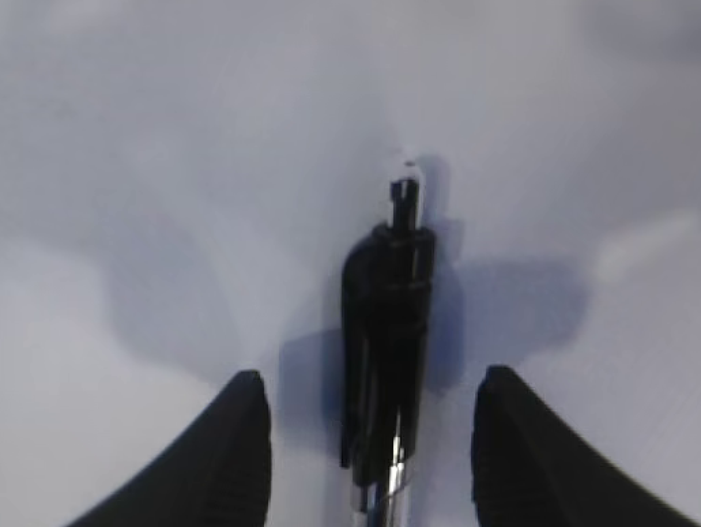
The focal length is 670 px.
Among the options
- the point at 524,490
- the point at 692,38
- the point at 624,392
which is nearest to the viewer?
the point at 524,490

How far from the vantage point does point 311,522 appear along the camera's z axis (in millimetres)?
142

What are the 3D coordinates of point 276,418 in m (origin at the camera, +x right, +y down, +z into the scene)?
(-0.015, 0.031, 0.134)

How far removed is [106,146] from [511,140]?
2.78 inches

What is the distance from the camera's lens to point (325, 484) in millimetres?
139

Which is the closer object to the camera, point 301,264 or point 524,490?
point 524,490

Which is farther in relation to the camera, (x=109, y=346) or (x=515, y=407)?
(x=109, y=346)

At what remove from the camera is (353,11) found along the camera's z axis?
11.0 cm

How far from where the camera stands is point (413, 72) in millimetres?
113

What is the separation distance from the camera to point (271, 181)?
119mm

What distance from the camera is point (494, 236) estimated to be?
121 mm

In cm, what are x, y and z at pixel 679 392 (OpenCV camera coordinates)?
(6.5, 2.5, 13.0)

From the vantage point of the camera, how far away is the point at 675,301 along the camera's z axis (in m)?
0.125

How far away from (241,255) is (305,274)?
0.040ft

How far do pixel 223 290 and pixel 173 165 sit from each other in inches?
0.97

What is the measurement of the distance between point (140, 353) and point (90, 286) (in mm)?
16

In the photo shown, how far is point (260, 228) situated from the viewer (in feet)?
0.400
